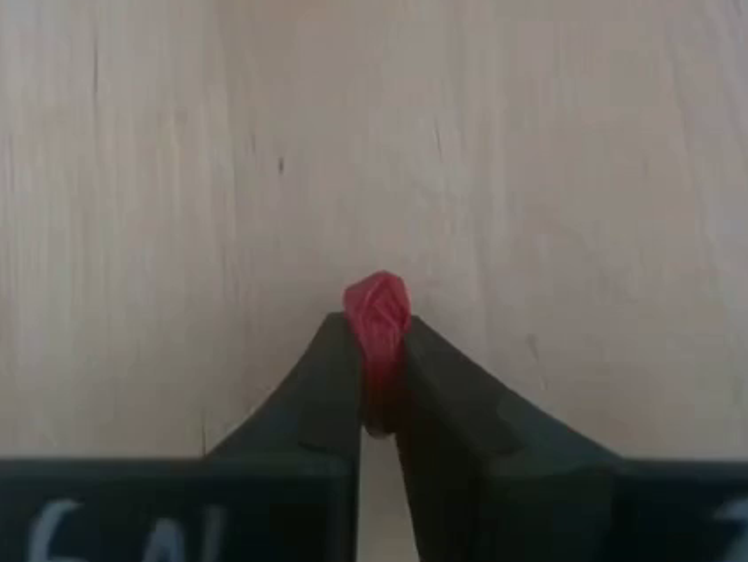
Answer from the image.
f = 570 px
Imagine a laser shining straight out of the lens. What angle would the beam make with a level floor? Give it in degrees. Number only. 85
